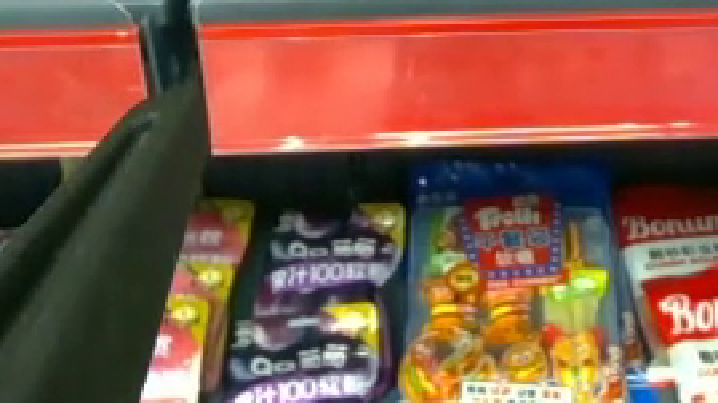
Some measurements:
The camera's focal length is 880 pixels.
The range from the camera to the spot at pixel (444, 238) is 64.5 centimetres.
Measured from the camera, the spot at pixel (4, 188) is 78.0 centimetres away.
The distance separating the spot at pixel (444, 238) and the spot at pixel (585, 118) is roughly 39.2 centimetres.
